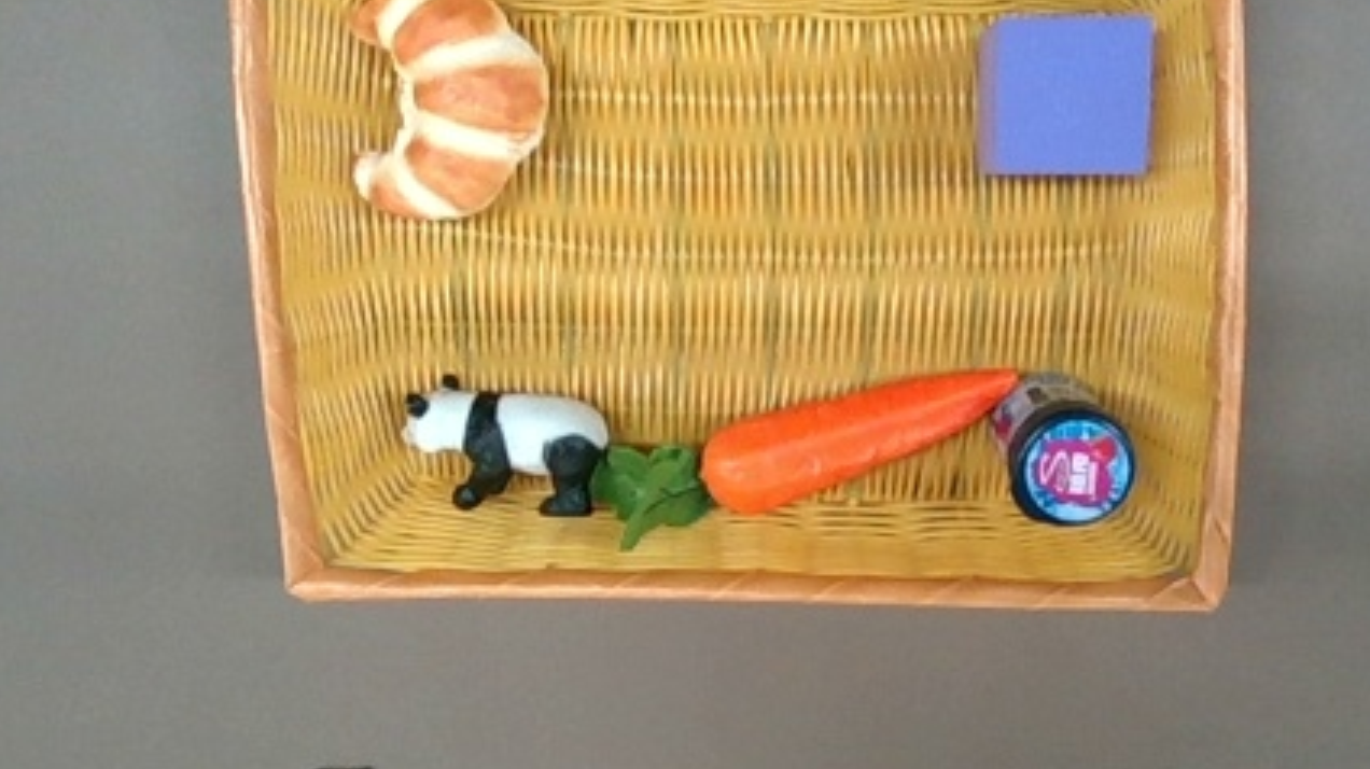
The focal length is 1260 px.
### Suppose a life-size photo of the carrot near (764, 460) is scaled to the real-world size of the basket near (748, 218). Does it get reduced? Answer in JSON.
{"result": "no"}

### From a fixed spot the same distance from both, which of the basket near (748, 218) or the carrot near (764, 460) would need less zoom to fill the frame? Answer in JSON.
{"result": "the basket"}

